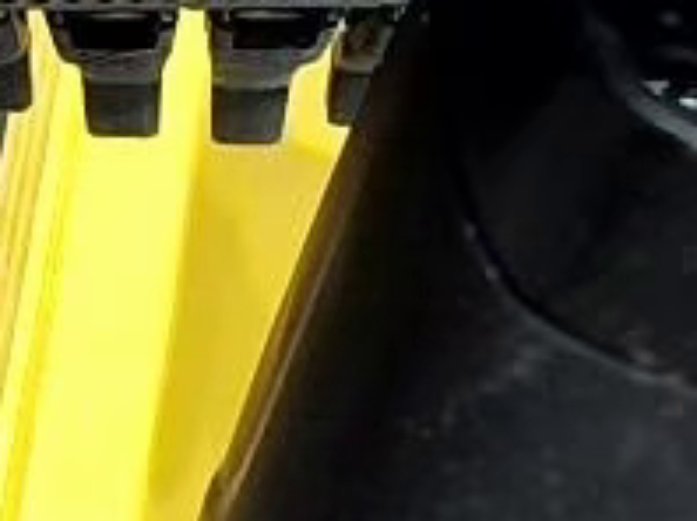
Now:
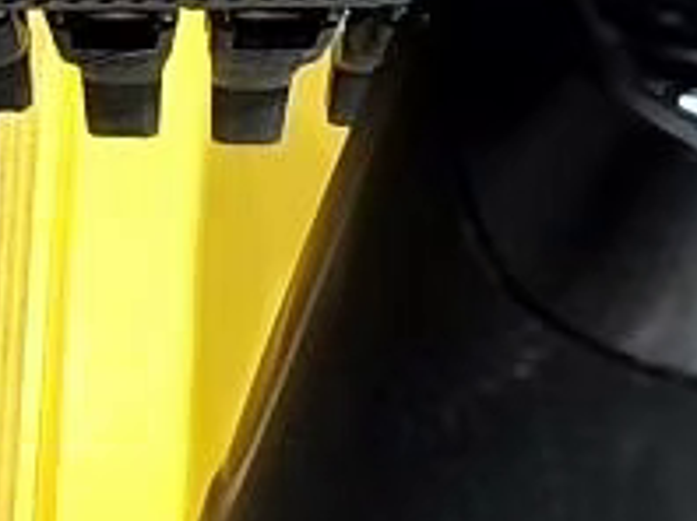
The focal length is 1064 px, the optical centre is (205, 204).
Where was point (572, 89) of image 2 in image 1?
on the gripper
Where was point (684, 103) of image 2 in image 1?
on the gripper
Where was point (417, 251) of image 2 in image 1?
on the gripper
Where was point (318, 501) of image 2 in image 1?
on the gripper
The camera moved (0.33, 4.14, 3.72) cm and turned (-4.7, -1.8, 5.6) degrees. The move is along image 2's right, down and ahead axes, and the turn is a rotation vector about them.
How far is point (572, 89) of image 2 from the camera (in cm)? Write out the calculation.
Same point in image 1: it moves with the camera, so can't triangulate
Depth by eye ~ 6.3 cm
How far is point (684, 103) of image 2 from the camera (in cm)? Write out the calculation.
Same point in image 1: it moves with the camera, so can't triangulate
Depth by eye ~ 6.3 cm
